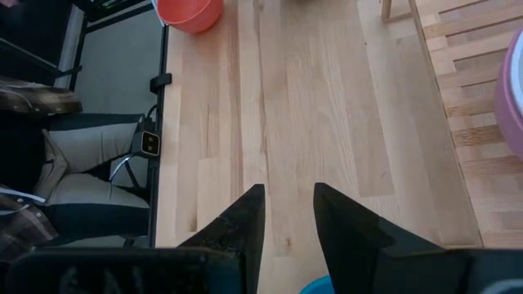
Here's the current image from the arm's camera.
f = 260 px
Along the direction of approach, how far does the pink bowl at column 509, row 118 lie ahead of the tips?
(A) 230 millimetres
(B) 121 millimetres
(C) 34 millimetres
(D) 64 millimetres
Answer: D
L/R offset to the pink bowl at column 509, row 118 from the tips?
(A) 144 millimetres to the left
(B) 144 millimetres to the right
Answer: B
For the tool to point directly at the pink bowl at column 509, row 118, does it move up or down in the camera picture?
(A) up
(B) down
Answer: A
